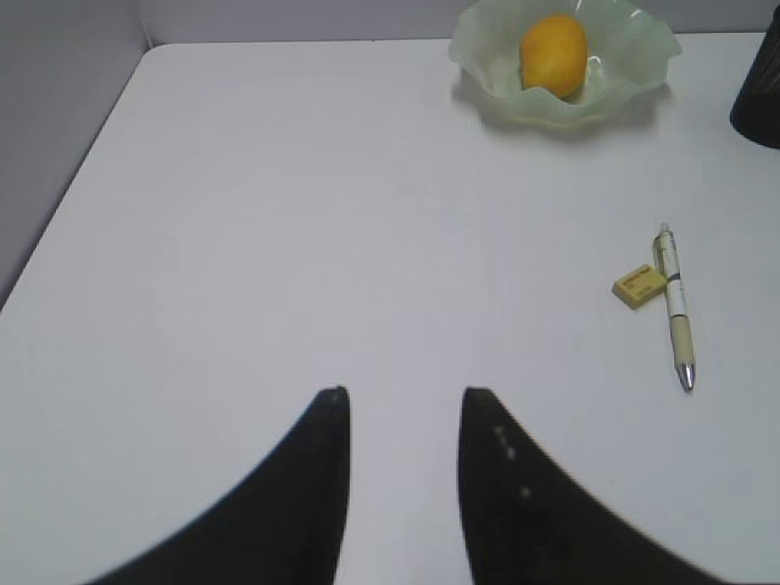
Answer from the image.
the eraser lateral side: right
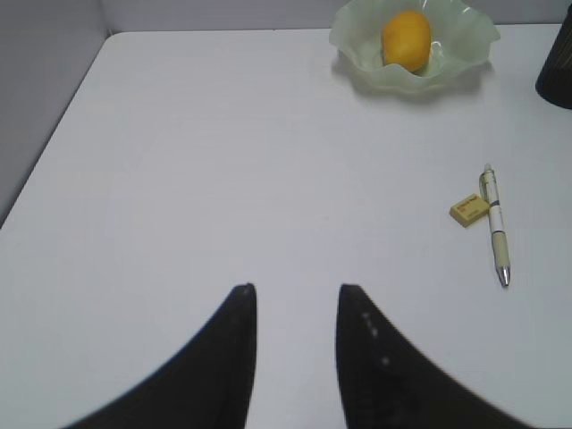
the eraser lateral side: right
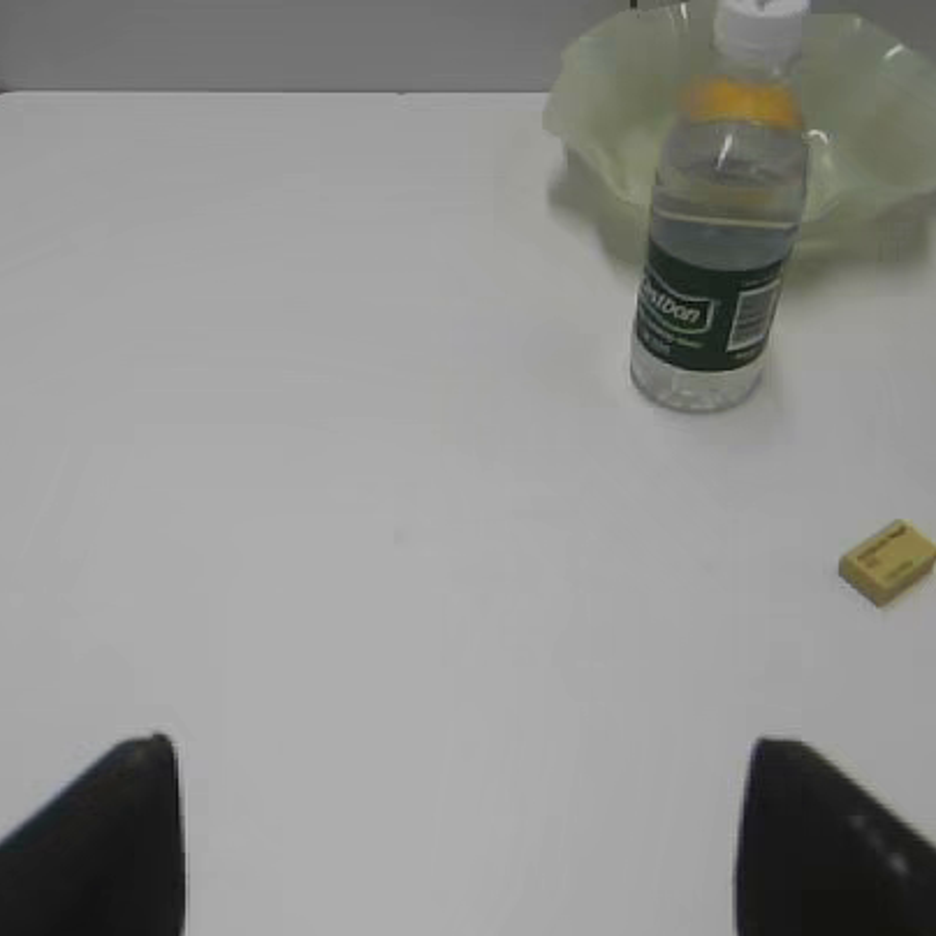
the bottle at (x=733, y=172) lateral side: right
